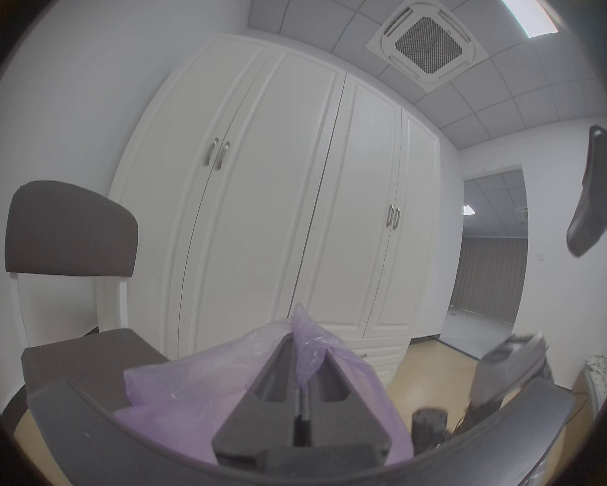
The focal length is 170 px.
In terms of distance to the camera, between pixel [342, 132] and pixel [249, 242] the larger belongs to pixel [342, 132].
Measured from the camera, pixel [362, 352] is 731 millimeters away.
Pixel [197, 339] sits 523 millimeters from the camera.
